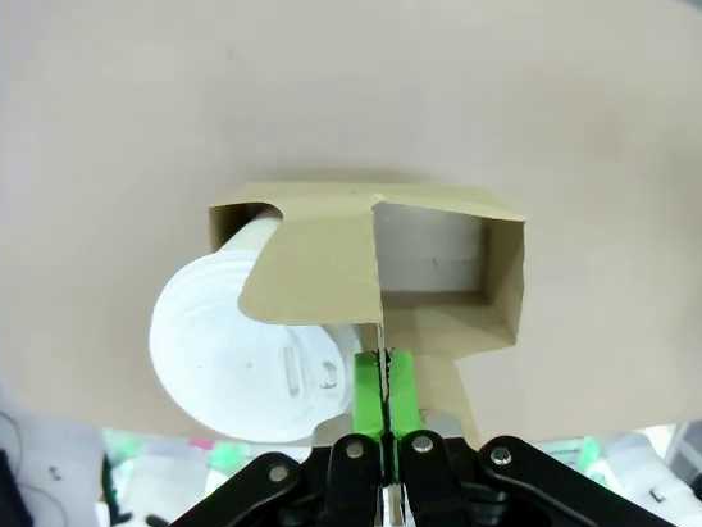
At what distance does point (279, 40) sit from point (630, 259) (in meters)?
0.47

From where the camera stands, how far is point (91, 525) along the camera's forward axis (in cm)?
158.5

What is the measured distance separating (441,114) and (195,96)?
0.24 meters

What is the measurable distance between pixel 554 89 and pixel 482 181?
0.13 m

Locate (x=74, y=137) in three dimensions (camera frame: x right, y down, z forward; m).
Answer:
(-0.293, -0.134, 0.421)

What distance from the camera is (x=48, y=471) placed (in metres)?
1.51

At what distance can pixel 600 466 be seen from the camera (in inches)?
27.72

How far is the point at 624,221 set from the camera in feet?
1.57

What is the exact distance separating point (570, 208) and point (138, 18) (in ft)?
1.65

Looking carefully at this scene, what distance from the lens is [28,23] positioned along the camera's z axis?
1.252 ft

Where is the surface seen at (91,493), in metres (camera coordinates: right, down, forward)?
(-1.073, 0.936, 1.540)

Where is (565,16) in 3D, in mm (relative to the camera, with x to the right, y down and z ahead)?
(232, -271, 419)

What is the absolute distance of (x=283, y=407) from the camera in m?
0.19

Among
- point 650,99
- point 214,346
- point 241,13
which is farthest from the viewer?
point 650,99

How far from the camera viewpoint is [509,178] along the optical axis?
0.46m

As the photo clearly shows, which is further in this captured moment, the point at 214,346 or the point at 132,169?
the point at 132,169

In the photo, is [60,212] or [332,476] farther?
[60,212]

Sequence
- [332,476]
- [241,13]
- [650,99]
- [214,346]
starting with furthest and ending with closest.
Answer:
1. [650,99]
2. [241,13]
3. [214,346]
4. [332,476]

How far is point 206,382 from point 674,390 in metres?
0.66

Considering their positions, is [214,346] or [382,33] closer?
[214,346]

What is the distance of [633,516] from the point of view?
0.07 m

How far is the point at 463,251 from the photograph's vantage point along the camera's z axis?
43.8 centimetres

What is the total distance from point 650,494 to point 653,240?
0.42 metres
